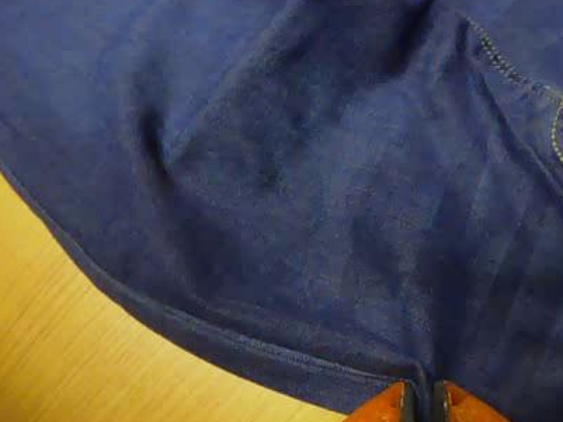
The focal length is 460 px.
With the surface at (444, 352) as zero, what's the depth of the surface at (91, 303)?
(a) 1.2 inches (b) 0.7 inches (c) 0.3 inches (d) 0.4 inches
a

With the surface at (327, 358) as zero, what's the depth of the surface at (264, 166)?
(a) 1.2 inches (b) 0.6 inches (c) 4.2 inches (d) 2.2 inches
a

How far does the jeans at (365, 154) lie from the point of view of this shot?
(a) 14.5 inches (b) 10.0 inches (c) 6.9 inches (d) 4.8 inches
c

Report the depth value at the surface at (94, 408).
(a) 6.2 inches (b) 2.5 inches (c) 3.9 inches
a

how far away is the surface at (188, 213) from the camera in this shot
(a) 6.9 inches (b) 4.8 inches
a

